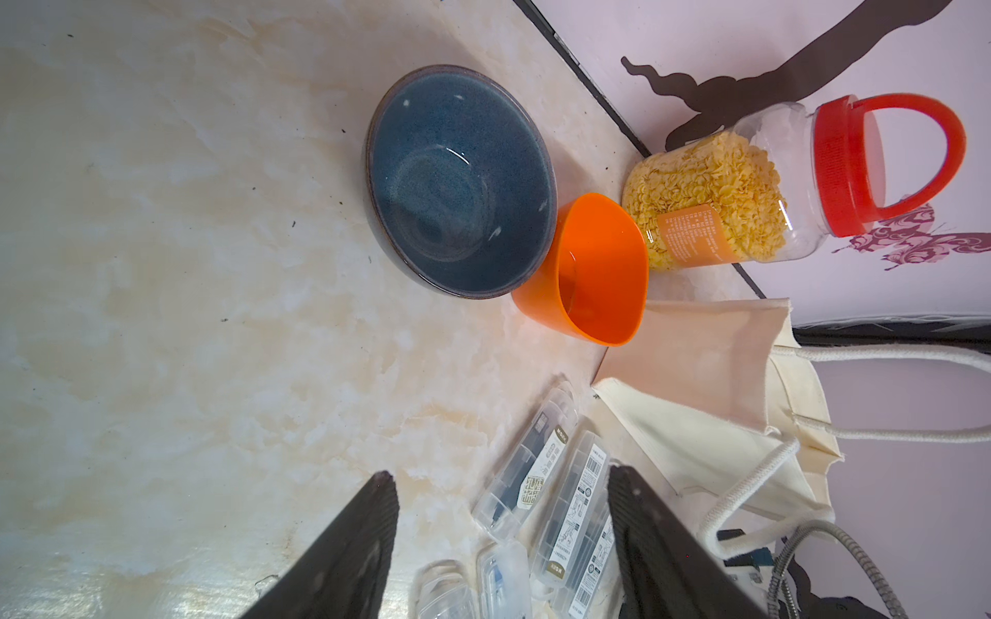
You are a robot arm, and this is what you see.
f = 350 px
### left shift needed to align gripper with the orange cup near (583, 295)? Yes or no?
No

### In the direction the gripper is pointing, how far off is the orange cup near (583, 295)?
25.4 centimeters forward.

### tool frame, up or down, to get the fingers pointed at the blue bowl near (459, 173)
In the gripper's frame, the vertical direction toward the blue bowl near (459, 173) is up.

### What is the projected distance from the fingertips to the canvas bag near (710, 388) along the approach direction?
Approx. 16.6 centimeters.

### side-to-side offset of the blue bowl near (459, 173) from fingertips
My estimate is 3.2 centimeters left.

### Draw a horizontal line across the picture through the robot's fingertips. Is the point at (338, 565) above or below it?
The point at (338, 565) appears below the robot's fingertips in the picture.

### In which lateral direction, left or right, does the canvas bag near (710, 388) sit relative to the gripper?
I'd say right.

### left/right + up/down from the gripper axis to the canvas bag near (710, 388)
It's 17.8 centimeters right and 10.8 centimeters down in the gripper's frame.

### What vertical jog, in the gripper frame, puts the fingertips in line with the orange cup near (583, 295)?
You'd move 6.9 centimeters down.

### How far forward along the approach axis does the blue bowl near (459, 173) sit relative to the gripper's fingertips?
About 22.8 centimeters along the axis.

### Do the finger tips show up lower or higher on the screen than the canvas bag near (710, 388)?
In the picture, the finger tips appear lower than the canvas bag near (710, 388).

